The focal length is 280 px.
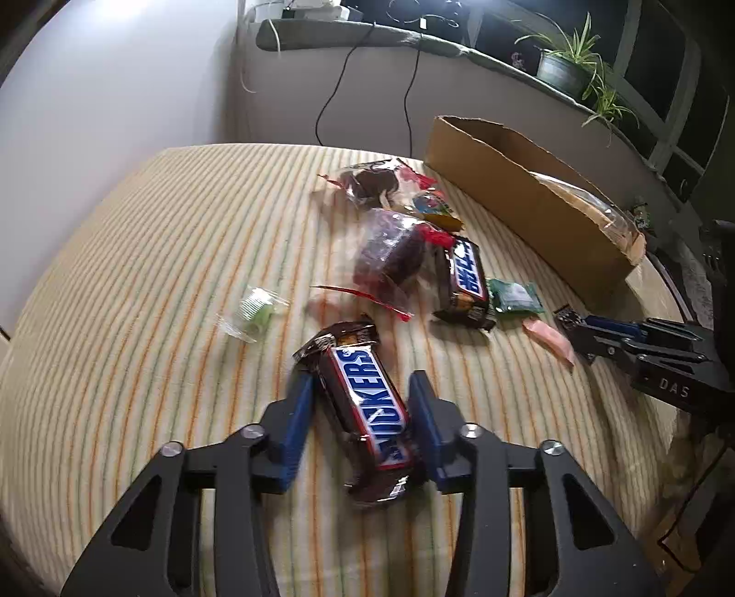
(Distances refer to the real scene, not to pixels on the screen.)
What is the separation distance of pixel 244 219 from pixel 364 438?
169 mm

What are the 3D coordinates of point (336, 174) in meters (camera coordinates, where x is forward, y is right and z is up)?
(0.246, -0.025, 0.122)

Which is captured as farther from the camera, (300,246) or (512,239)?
(512,239)

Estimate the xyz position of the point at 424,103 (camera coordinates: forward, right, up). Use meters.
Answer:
(0.476, 0.131, 0.426)

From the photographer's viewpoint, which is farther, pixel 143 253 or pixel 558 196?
pixel 558 196

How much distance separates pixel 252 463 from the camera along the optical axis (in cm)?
6.6

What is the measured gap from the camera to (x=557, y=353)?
0.155 metres

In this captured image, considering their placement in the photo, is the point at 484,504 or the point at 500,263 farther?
the point at 500,263

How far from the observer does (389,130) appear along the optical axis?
53.1cm

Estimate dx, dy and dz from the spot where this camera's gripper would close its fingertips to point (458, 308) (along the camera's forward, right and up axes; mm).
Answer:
(19, 53, 33)

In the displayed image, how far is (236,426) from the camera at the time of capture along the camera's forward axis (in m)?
0.103

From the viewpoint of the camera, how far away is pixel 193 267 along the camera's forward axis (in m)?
0.152

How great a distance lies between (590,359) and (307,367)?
0.638ft

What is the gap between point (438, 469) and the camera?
0.217 ft

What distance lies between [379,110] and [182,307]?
0.561m

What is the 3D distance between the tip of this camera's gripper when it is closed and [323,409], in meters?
0.026

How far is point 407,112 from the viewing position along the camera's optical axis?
19.49 inches

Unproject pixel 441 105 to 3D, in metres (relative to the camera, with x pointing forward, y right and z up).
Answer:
(0.478, 0.169, 0.427)

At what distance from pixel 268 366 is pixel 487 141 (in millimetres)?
399

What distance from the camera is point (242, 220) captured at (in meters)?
0.186

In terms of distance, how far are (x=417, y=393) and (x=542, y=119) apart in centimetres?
72.4

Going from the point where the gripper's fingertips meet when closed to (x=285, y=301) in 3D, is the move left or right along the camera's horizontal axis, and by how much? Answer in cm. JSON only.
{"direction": "left", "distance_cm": 4.1}

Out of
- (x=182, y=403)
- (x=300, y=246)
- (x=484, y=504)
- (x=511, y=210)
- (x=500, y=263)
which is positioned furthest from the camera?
(x=511, y=210)

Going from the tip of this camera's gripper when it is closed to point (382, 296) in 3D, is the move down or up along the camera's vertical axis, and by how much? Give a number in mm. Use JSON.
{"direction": "up", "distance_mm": 39}

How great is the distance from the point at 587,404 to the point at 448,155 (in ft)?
0.860

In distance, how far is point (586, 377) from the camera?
0.479 feet

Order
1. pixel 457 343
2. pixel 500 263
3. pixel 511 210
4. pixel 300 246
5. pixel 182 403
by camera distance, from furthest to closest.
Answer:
1. pixel 511 210
2. pixel 500 263
3. pixel 300 246
4. pixel 457 343
5. pixel 182 403
